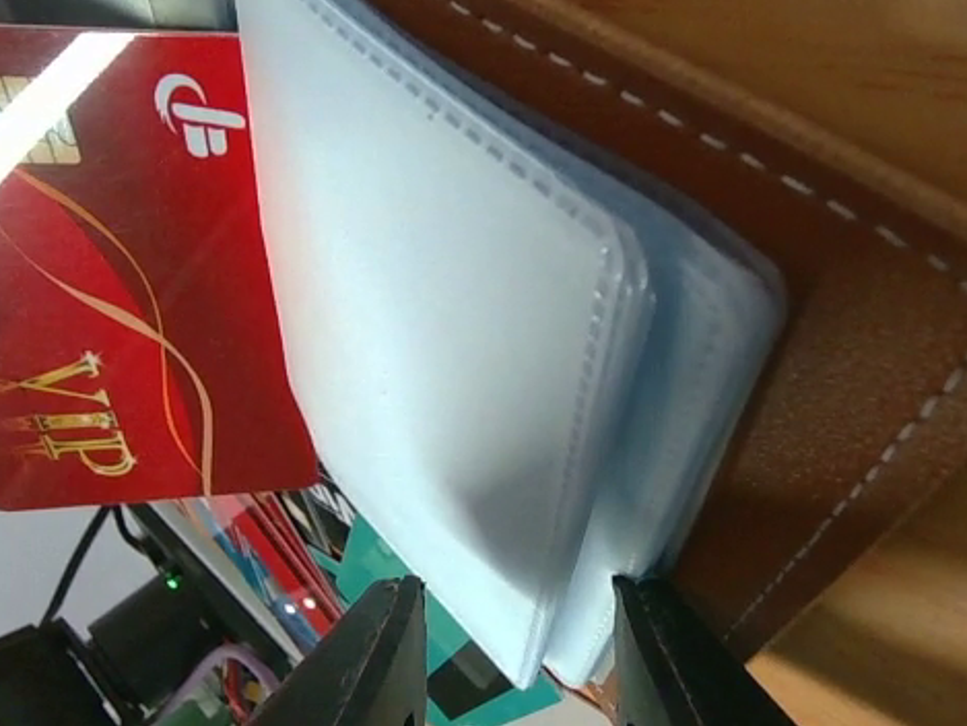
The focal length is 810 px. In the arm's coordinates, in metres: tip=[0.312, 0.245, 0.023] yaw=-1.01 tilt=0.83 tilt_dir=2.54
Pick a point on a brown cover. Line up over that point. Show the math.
Brown cover: pixel (937, 316)
Going straight down, the gripper lands at: (544, 597)
Gap right in the picture: about 0.025 m
Gap up in the picture: about 0.055 m
Picture right, in the arm's axes = (cos(yaw), sin(yaw)) = (cos(-1.01), sin(-1.01)) = (0.532, -0.847)
Picture up, in the arm's axes = (-sin(yaw), cos(yaw)) = (0.847, 0.532)
Move = gap right * picture right + gap up * picture up = 0.025 * (0.532, -0.847) + 0.055 * (0.847, 0.532) = (0.060, 0.008) m
Target = tip + move = (0.312, 0.245) + (0.060, 0.008) = (0.372, 0.253) m
Distance to move = sqrt(0.060^2 + 0.008^2) = 0.061 m
Already lined up (within 0.02 m)? 0.061 >= 0.02, so no
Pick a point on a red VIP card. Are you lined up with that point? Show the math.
Red VIP card: pixel (71, 163)
Going straight down, the gripper lands at: (544, 597)
Gap right in the picture: about -0.062 m
Gap up in the picture: about 0.040 m
Picture right, in the arm's axes = (cos(yaw), sin(yaw)) = (cos(-1.01), sin(-1.01)) = (0.532, -0.847)
Picture up, in the arm's axes = (-sin(yaw), cos(yaw)) = (0.847, 0.532)
Move = gap right * picture right + gap up * picture up = -0.062 * (0.532, -0.847) + 0.040 * (0.847, 0.532) = (0.001, 0.074) m
Target = tip + move = (0.312, 0.245) + (0.001, 0.074) = (0.313, 0.319) m
Distance to move = sqrt(0.001^2 + 0.074^2) = 0.074 m
Lined up (within 0.02 m)? 0.074 >= 0.02, so no
